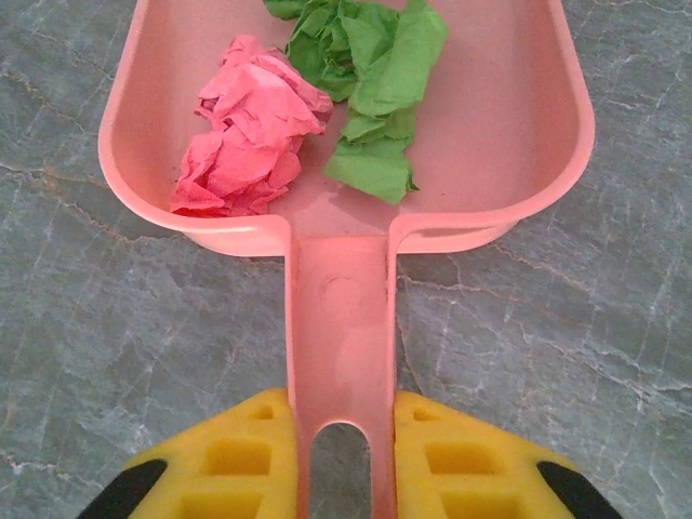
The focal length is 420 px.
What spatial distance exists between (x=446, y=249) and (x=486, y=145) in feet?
0.137

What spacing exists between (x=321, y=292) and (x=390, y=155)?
0.168ft

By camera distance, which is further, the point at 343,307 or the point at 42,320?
the point at 42,320

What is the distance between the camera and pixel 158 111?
14.0 centimetres

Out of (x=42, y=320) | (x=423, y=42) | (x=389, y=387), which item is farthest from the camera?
(x=42, y=320)

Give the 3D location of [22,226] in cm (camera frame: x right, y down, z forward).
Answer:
(-11.8, -1.1, 15.1)

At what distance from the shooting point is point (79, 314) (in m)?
0.140

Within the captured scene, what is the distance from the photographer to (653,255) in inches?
5.08

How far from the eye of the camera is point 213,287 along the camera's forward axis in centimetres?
13.8

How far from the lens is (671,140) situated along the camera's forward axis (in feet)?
0.457

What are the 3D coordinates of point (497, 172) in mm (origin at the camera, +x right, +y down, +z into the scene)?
(47, -27, 135)

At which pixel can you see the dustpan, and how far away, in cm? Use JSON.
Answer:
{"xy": [503, 162], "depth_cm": 13.6}

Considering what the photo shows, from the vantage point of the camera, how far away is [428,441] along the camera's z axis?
6.9 centimetres

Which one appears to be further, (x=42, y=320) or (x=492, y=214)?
(x=42, y=320)

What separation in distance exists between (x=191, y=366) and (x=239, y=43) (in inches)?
3.88

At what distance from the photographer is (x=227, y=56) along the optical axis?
0.410 feet

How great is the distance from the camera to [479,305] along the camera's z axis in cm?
12.9

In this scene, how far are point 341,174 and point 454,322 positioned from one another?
56mm
